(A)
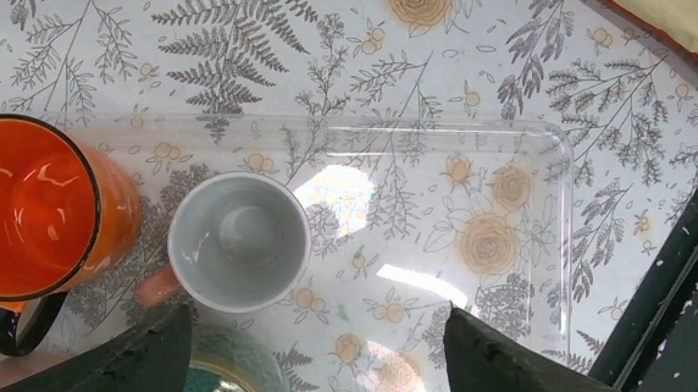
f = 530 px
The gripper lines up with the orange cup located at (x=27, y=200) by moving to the left.
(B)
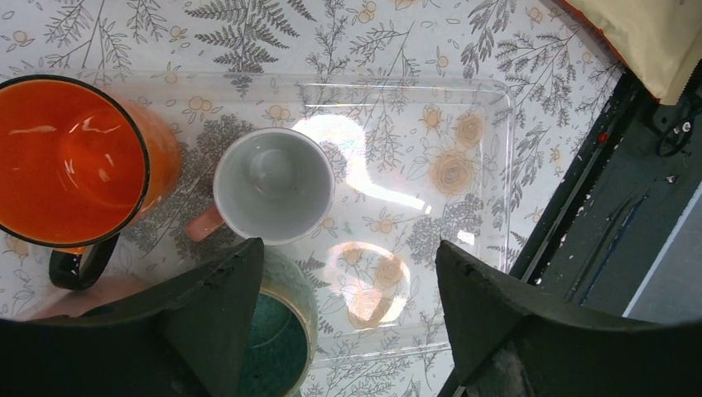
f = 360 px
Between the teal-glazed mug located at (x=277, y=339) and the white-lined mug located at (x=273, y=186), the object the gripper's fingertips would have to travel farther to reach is the teal-glazed mug.
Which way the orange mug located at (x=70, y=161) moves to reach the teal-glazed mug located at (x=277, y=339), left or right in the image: right.
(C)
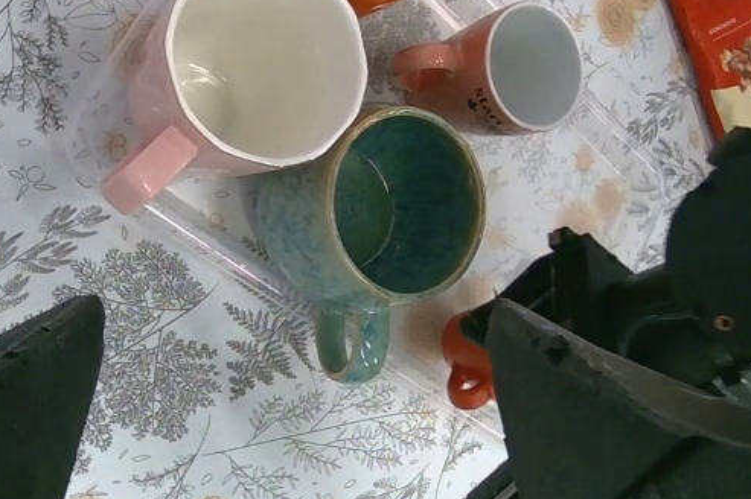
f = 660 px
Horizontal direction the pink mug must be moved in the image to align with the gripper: left.
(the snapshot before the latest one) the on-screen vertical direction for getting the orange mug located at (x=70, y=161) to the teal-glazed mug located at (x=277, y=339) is down
